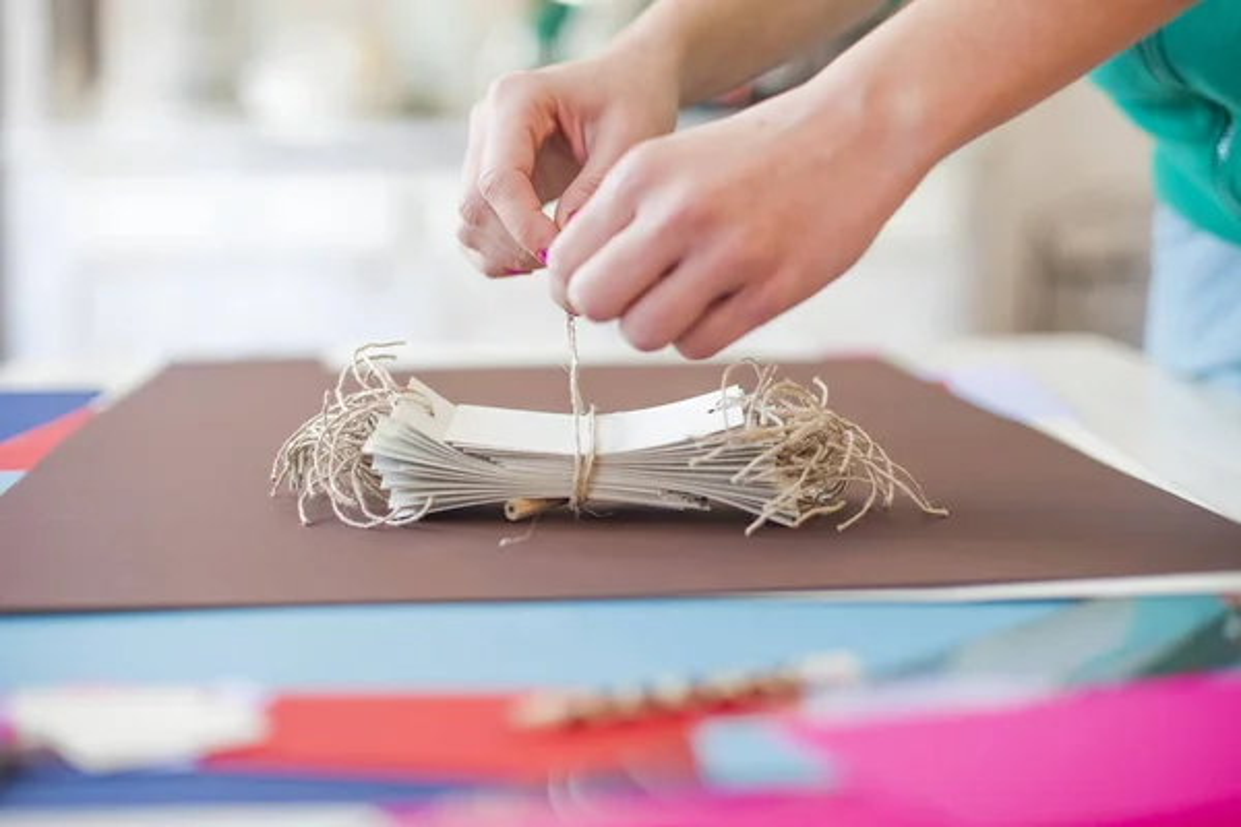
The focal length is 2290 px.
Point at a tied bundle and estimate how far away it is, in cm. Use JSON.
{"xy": [582, 470], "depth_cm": 60.6}
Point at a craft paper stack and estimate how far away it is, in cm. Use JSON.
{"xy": [555, 451], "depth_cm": 60.9}
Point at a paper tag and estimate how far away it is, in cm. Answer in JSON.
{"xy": [607, 426], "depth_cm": 63.5}
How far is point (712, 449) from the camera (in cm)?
60.2
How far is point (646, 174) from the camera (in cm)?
55.0
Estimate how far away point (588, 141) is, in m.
0.71
